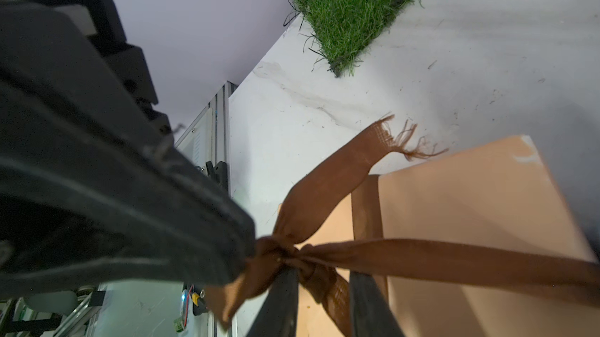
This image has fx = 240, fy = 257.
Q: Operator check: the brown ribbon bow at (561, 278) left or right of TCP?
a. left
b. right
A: b
